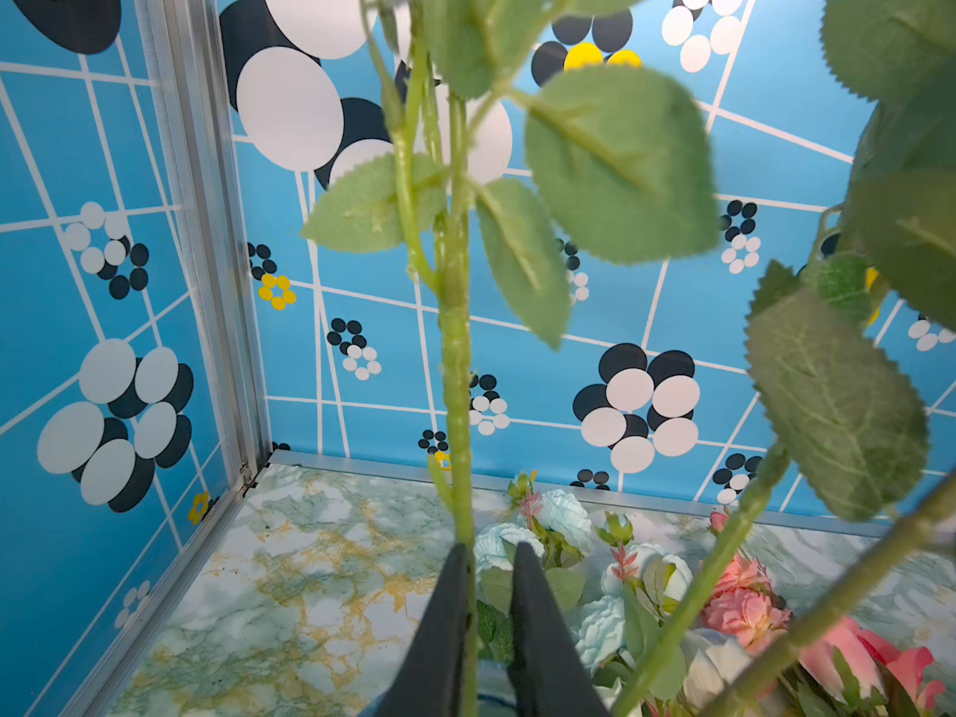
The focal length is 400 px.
(1) Find the distance between the pink flower at [741, 613] and the camera. I need it in centimetres.
Solution: The depth is 34.3 cm.
(2) Guess how far the pink rose at [908, 663] is from the lens. I need it in centimetres.
Solution: Looks like 31.7 cm.
(3) Sideways, where's the pink rose at [908, 663] compared to the fingertips? I need it in centimetres.
Solution: Maybe 33.6 cm right.
(4) How should I move — left/right, up/down — so the gripper aims at the pink flower at [741, 613]? I need it in centimetres.
Solution: Slide 22.0 cm right and 26.5 cm down.
